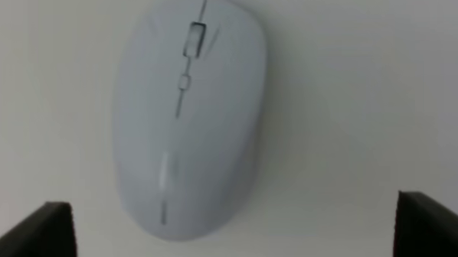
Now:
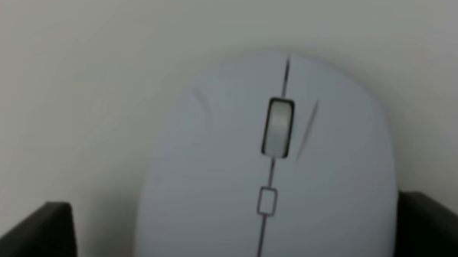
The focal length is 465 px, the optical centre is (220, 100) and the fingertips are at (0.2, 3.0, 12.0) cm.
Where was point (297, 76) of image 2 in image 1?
[210, 9]
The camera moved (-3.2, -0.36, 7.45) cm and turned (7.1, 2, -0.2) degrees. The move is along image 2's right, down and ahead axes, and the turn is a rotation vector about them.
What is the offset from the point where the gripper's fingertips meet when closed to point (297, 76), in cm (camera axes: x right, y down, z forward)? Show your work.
In image 1: (210, 9)
Lens distortion: small
Corrected for the turn = (210, 9) rotated by (-7.1, -2, 0.2) degrees = (194, 68)
Disparity in x = 194 - 297 = -103 px
Pixels from centre = 194 - 220 = -26 px
Depth = (focal length × move right - pixels from centre × move ahead) / disparity = (465 × (-3.2) - (-26) × 7.45) / (-103) = (-1488 - (-193.7)) / (-103) = -1294.3 / (-103) = 12.6 cm
Right of the camera = (x - centre x) × depth / focal length = (297 - 220) × 12.6 / 465 = 2.1 cm
Down from the camera = (y - centre y) × depth / focal length = (76 - 100) × 12.6 / 465 = -0.7 cm
Offset = (right, down, depth) - fingertips = (2.1, -0.7, 12.6) - (0.2, 3.0, 12.0) = (1.9, -3.7, 0.6) cm
Would closing now pinch that exact spot? no
